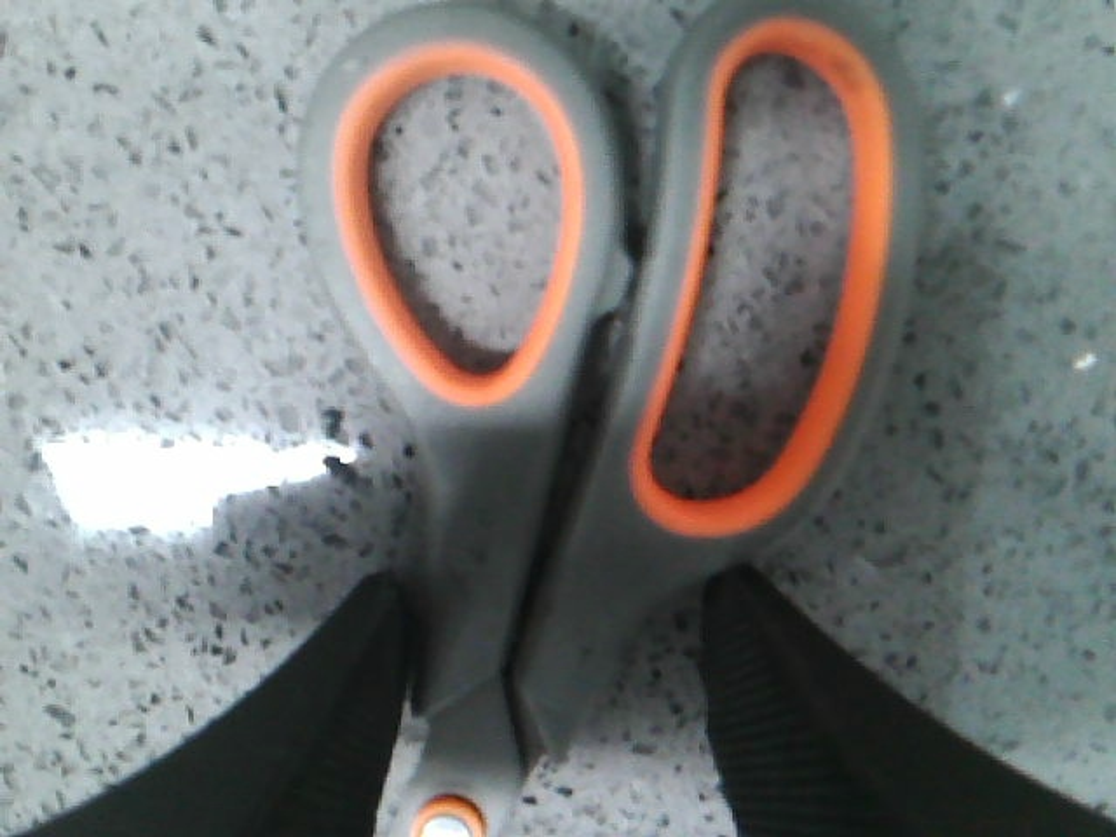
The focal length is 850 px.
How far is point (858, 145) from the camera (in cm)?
10.8
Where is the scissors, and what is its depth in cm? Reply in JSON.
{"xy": [513, 628], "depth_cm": 11.5}
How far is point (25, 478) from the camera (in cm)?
12.1
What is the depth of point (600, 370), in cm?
11.2
